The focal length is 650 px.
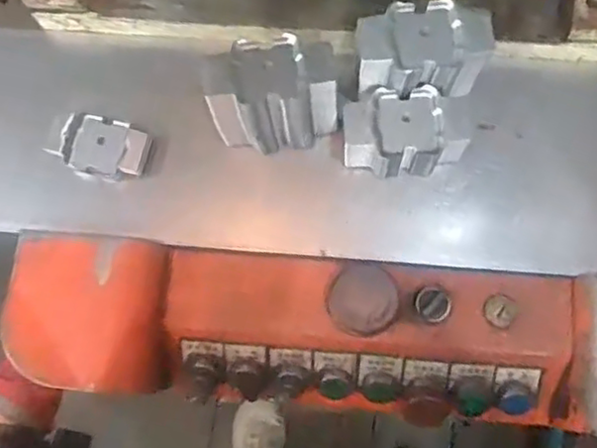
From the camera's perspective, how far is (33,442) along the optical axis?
1.698ft

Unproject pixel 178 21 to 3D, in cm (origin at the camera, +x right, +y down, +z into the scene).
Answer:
(-11.2, -18.9, 60.1)

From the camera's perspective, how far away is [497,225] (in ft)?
1.89

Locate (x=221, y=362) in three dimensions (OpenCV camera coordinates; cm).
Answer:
(-6.8, 12.2, 57.9)

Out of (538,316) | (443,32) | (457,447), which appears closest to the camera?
(443,32)

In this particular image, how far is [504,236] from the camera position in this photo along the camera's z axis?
57.3 cm

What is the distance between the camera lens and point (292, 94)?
1.628 ft

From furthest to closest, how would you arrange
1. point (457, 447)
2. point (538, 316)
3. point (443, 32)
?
point (457, 447), point (538, 316), point (443, 32)

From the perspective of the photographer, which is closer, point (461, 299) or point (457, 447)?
point (461, 299)

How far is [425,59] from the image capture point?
0.50m

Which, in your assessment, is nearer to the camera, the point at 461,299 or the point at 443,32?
the point at 443,32

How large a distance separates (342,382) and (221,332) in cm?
11.6

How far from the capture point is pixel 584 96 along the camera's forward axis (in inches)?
23.07

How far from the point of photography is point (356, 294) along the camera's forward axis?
1.774 ft

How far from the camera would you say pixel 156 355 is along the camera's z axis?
580 mm

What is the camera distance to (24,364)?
519 millimetres

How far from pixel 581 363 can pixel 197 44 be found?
1.451 ft

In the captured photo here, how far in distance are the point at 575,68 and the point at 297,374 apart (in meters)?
0.37

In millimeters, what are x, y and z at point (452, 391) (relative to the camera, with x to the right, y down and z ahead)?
(137, 147, 577)

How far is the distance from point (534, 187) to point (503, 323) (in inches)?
4.94

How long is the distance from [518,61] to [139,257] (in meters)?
0.38

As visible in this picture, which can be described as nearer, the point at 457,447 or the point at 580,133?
the point at 580,133
